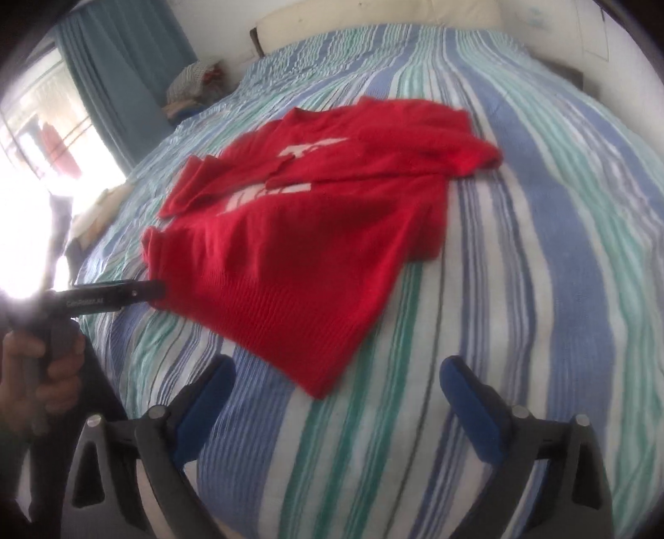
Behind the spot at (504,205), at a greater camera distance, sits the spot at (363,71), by 48.2 centimetres.
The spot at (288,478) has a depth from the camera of 10.2 centimetres.
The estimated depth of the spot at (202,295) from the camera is 19.2 centimetres.
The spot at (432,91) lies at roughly 32.6 centimetres from the camera.
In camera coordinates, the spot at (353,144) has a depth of 25.9 centimetres.
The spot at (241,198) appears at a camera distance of 27.6 centimetres.
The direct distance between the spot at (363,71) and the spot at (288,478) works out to 93.9 centimetres.
